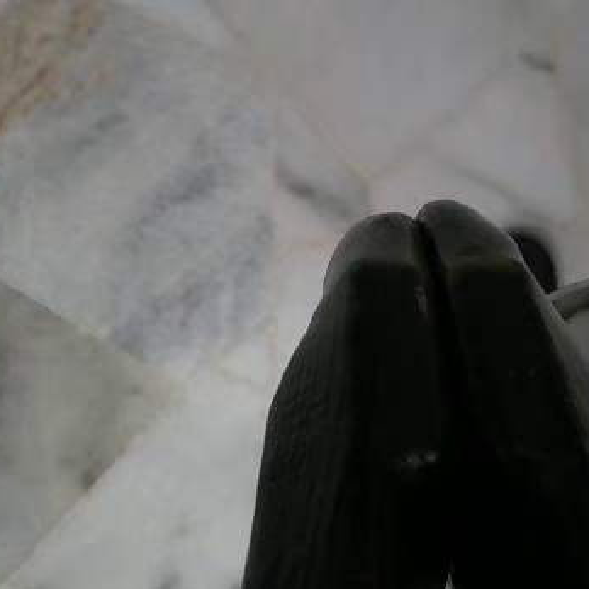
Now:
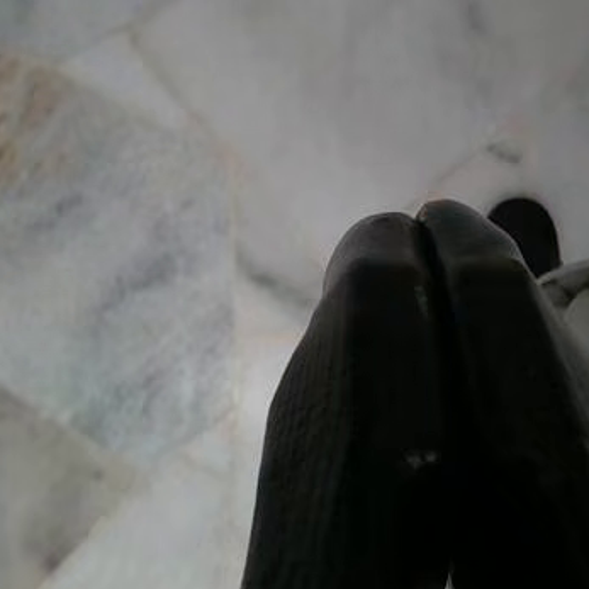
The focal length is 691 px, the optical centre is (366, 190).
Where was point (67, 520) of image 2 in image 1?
[103, 436]
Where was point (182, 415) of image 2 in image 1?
[220, 327]
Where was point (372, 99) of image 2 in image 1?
[410, 12]
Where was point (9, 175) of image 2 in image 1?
[51, 94]
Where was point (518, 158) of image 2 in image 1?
[552, 66]
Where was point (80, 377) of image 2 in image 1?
[119, 292]
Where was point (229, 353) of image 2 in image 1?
[268, 264]
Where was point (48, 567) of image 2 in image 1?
[84, 484]
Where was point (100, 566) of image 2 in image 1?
[137, 482]
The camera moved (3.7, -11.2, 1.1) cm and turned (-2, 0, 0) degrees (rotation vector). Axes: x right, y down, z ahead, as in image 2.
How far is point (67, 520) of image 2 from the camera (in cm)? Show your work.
Same point in image 1: (103, 436)
Lens distortion: small
Corrected for the turn = (103, 436) rotated by (2, 0, 0) degrees = (106, 409)
Shift in y = 409 - 520 = -111 px
Pixels from centre = 409 - 190 = 219 px
Depth = (focal length × move down - pixels from centre × move ahead) / shift = (691 × (-11.2) - 219 × 1.1) / (-111) = (-7739.2 - 240.9) / (-111) = -7980.1 / (-111) = 71.9 cm
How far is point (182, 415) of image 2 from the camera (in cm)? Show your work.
Same point in image 1: (220, 327)
Lens distortion: small
Corrected for the turn = (220, 327) rotated by (2, 0, 0) degrees = (221, 302)
Shift in y = 302 - 415 = -113 px
Pixels from centre = 302 - 190 = 112 px
Depth = (focal length × move down - pixels from centre × move ahead) / shift = (691 × (-11.2) - 112 × 1.1) / (-113) = (-7739.2 - 123.2) / (-113) = -7862.4 / (-113) = 69.6 cm
